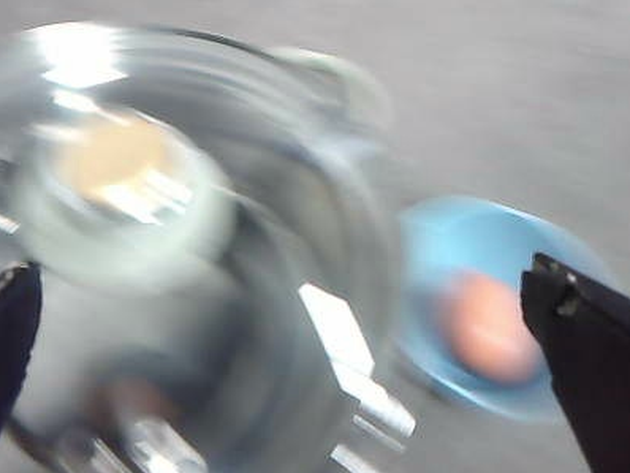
<question>Seen in this image, does the egg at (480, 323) lie left or right of the gripper?</question>
<answer>right</answer>
<question>Which way should the gripper move sideways to get away from the blue bowl at (455, 236), left or right?</question>
<answer>left</answer>
<question>Which way in the image, up or down, should the robot move the egg to put it at the blue bowl at (455, 236)?</question>
<answer>up</answer>
